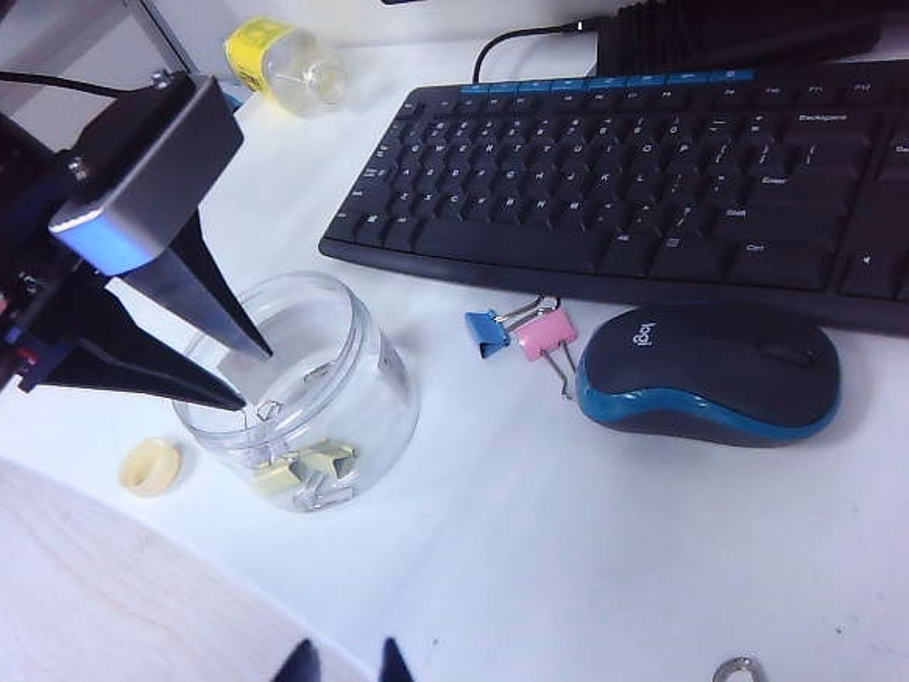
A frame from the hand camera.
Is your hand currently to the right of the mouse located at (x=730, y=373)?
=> No
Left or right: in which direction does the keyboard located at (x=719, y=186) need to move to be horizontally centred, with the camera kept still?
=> left
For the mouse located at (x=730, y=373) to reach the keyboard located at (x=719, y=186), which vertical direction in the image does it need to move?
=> up
